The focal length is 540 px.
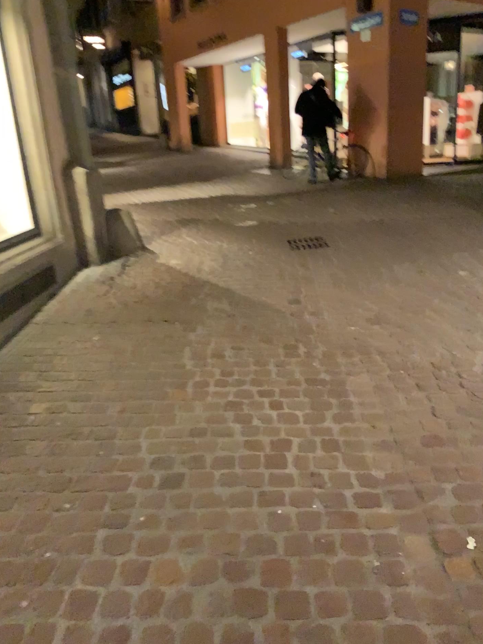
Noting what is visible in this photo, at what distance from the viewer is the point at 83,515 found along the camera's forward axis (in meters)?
1.88

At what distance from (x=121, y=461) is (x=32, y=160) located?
9.77 feet

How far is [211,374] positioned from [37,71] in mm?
2937

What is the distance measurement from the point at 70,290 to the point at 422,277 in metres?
2.69

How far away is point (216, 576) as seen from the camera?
1619 mm

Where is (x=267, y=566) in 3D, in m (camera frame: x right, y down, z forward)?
(0.08, 0.74, 1.65)

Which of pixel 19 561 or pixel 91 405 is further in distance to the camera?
pixel 91 405

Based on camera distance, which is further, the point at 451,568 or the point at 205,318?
the point at 205,318

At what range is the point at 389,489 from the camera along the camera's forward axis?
193 centimetres

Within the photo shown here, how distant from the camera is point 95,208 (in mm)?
4890

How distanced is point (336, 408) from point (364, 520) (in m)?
0.70

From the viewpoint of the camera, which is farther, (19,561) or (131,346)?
(131,346)

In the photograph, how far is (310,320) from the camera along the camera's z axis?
3.39 metres

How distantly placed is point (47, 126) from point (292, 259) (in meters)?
2.25

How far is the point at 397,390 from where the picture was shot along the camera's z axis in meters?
2.56

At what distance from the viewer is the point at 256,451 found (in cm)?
218

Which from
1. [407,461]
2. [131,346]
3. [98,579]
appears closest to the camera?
[98,579]

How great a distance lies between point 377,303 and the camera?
11.8ft

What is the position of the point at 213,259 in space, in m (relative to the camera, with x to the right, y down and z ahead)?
(-0.25, -0.55, 4.80)

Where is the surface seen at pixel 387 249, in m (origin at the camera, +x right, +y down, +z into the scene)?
(1.28, -0.64, 4.77)

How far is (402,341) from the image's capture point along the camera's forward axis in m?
3.03

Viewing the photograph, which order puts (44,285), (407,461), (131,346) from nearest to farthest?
(407,461) → (131,346) → (44,285)

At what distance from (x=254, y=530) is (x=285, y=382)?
100cm
